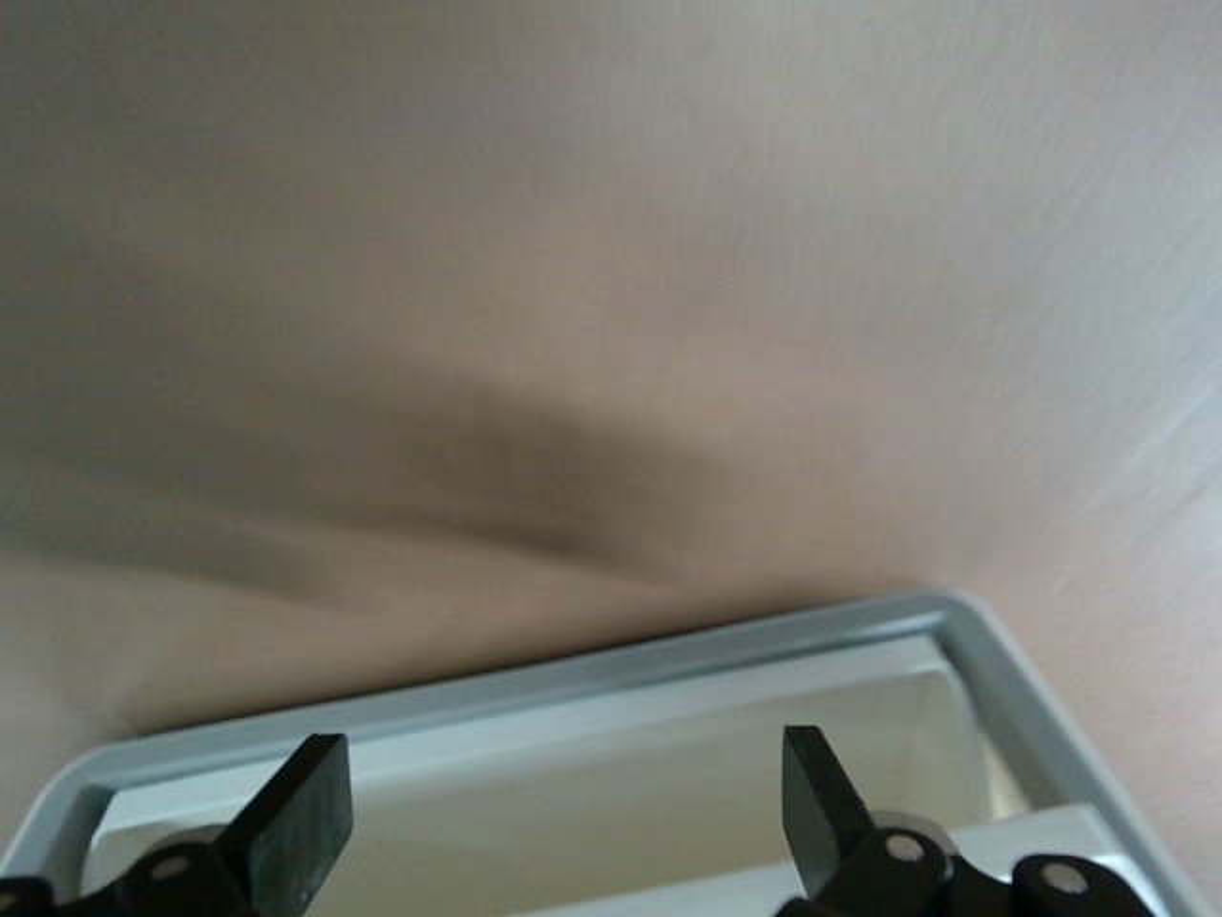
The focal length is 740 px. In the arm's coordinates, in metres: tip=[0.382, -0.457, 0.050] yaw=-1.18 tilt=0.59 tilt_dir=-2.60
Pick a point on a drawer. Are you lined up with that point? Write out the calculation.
Drawer: pixel (573, 734)
Where the gripper would land: (556, 561)
Gap right in the picture ~ 0.000 m
Gap up in the picture ~ -0.045 m
Picture right, in the arm's axes = (cos(yaw), sin(yaw)) = (cos(-1.18), sin(-1.18)) = (0.381, -0.925)
Picture up, in the arm's axes = (-sin(yaw), cos(yaw)) = (0.925, 0.381)
Move = gap right * picture right + gap up * picture up = 0.000 * (0.381, -0.925) + (-0.045) * (0.925, 0.381) = (-0.042, -0.017) m
Target = tip + move = (0.382, -0.457) + (-0.042, -0.017) = (0.340, -0.474) m
Distance to move = sqrt((-0.042)**2 + (-0.017)**2) = 0.045 m
Lined up (within 0.02 m)? 0.045 >= 0.02, so no
